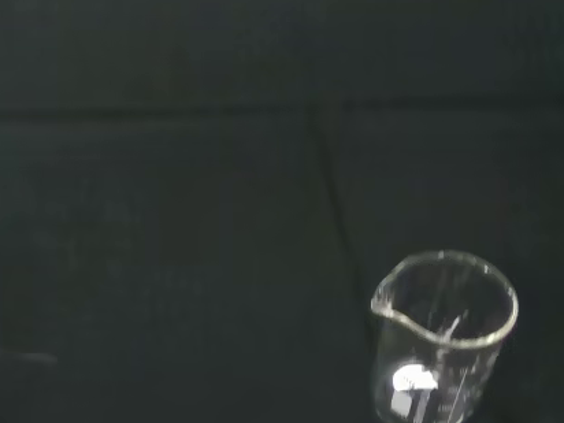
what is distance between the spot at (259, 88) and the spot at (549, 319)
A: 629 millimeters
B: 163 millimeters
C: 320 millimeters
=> C
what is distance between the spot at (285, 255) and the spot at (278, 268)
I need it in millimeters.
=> 14 millimeters
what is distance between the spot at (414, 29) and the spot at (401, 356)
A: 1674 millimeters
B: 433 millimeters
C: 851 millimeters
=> B
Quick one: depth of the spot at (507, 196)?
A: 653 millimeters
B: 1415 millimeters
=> A
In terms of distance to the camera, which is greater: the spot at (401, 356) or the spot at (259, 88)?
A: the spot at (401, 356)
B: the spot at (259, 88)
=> B
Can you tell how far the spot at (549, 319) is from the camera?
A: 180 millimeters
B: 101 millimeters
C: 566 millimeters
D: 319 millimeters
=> C
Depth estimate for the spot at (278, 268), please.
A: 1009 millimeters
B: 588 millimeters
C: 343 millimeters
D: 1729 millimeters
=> B
